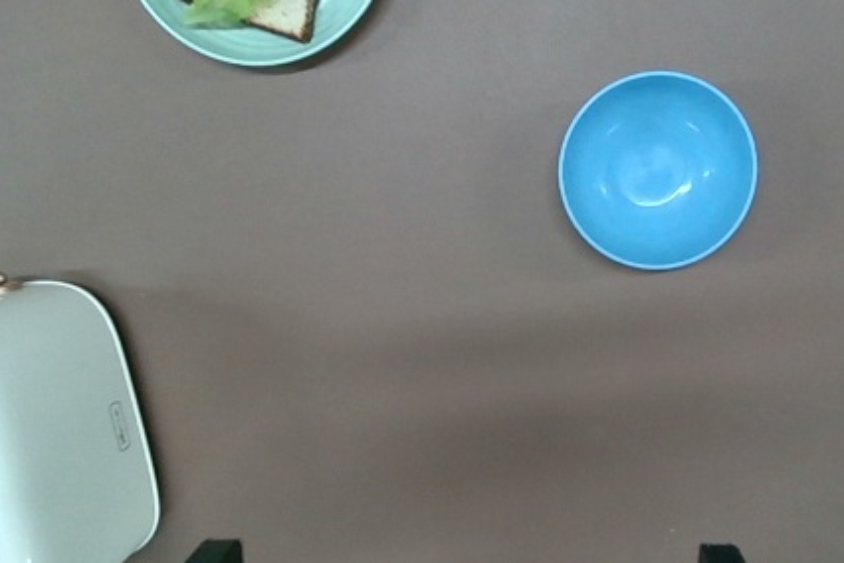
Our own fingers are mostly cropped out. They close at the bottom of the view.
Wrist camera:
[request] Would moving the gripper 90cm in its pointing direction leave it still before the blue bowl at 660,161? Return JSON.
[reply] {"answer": false}
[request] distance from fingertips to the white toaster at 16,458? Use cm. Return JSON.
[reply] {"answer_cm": 42.9}
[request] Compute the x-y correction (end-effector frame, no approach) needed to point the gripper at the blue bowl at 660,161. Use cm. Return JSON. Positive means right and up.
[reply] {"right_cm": 11.0, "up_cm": 10.6}
